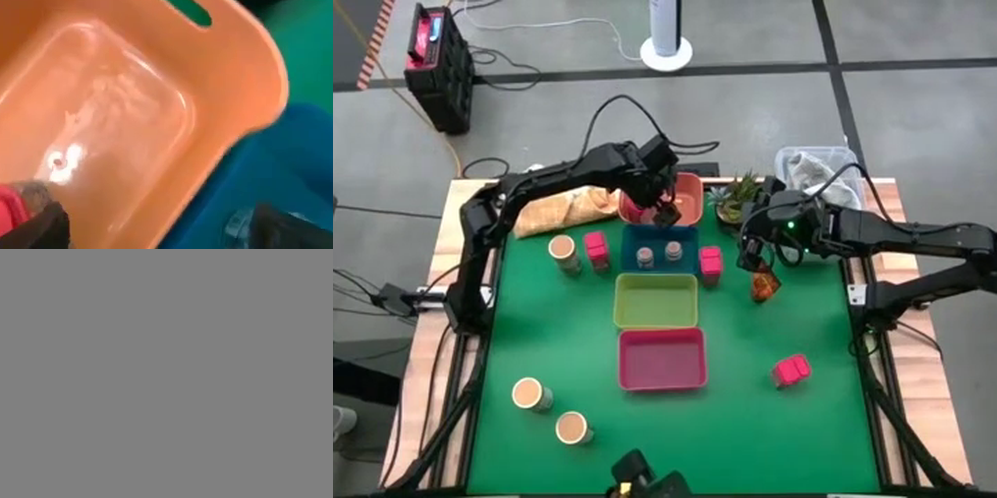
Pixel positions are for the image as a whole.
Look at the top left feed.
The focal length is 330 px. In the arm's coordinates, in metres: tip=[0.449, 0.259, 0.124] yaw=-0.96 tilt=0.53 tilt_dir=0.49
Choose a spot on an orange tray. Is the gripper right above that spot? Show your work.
Orange tray: at (227, 68)
Where the gripper would land: (135, 221)
Offset right in the picture: about 0.046 m
Offset up in the picture: about 0.080 m
Picture right, in the arm's axes = (cos(yaw), sin(yaw)) = (cos(-0.96), sin(-0.96)) = (0.574, -0.819)
Picture up, in the arm's axes = (-sin(yaw), cos(yaw)) = (0.819, 0.574)
Move = offset right * picture right + offset up * picture up = 0.046 * (0.574, -0.819) + 0.080 * (0.819, 0.574) = (0.092, 0.008) m
Target = tip + move = (0.449, 0.259) + (0.092, 0.008) = (0.541, 0.267) m
Distance to move = sqrt(0.092^2 + 0.008^2) = 0.092 m
Lined up (within 0.02 m)? 0.092 >= 0.02, so no
